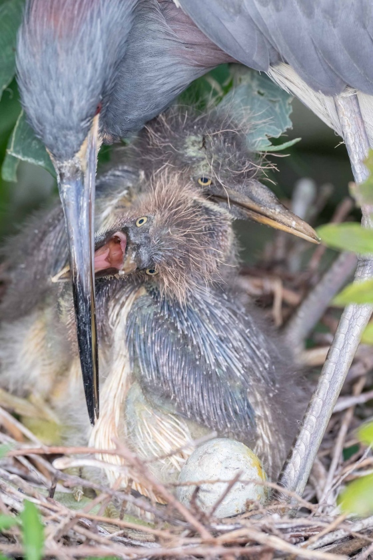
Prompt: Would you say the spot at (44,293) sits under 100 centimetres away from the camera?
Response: Yes.

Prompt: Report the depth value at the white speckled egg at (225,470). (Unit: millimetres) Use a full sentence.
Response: Measured from the camera, the white speckled egg at (225,470) is 377 millimetres away.

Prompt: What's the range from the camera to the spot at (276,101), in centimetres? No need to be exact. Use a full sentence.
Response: The spot at (276,101) appears at a camera distance of 48 centimetres.

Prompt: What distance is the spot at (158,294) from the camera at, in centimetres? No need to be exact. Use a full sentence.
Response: The camera is separated from the spot at (158,294) by 44 centimetres.

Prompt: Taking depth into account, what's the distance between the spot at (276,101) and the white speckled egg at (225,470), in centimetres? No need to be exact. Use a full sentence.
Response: The distance of the spot at (276,101) from the white speckled egg at (225,470) is about 19 centimetres.

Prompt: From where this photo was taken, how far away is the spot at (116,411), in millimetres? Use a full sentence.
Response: Looking through the camera, the spot at (116,411) is about 436 millimetres away.

